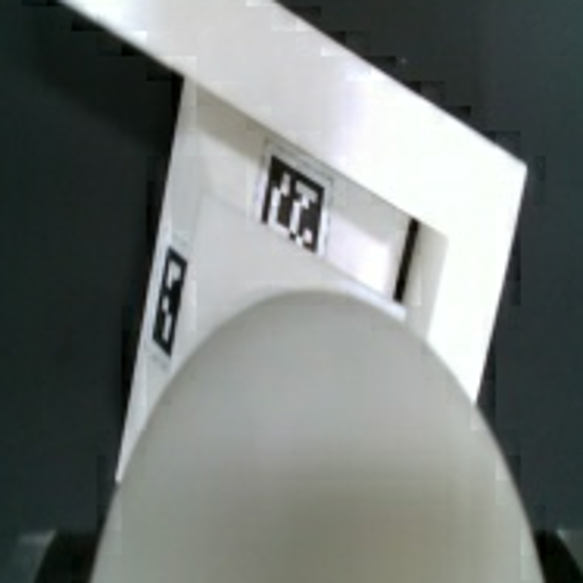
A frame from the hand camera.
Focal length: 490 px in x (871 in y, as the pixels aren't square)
depth from camera for the spot at (x=54, y=157)
Use m.
0.180 metres
What distance separates the spot at (x=556, y=310) from the camera, in m?
0.199 metres
The spot at (x=450, y=29) and the spot at (x=372, y=91): distance, in m?
0.048 metres
what is distance of the spot at (x=288, y=197) to the camera
Use m.
0.174 metres
Quick one: depth of the spot at (x=372, y=91), in m?
0.158 metres
